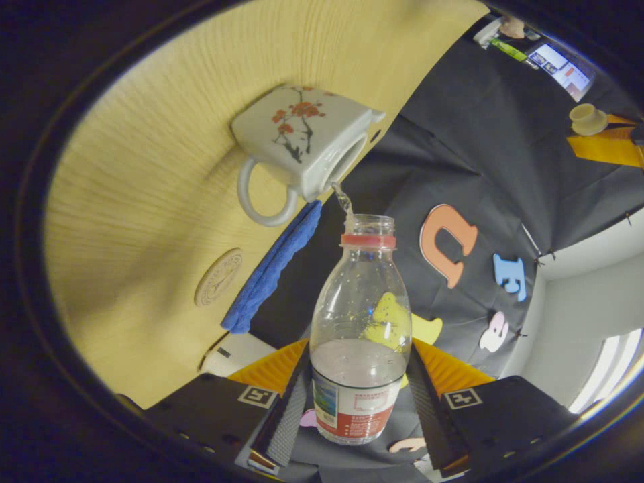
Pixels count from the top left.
**I want to know how far the white square ceramic teapot seen at (300,138) is from the camera. A rough figure will do.**
4 inches

**From where this photo was taken, how far away is the surface at (235,256)? A rough figure will do.**
11 inches

**I'd like the distance from the camera to the surface at (547,255). A rough figure will do.**
36 inches

**What's the depth of the surface at (516,190) in this frame? A rough figure will do.**
29 inches

**Work out whether the surface at (223,225) or the surface at (490,294) is the more distant one.**
the surface at (490,294)

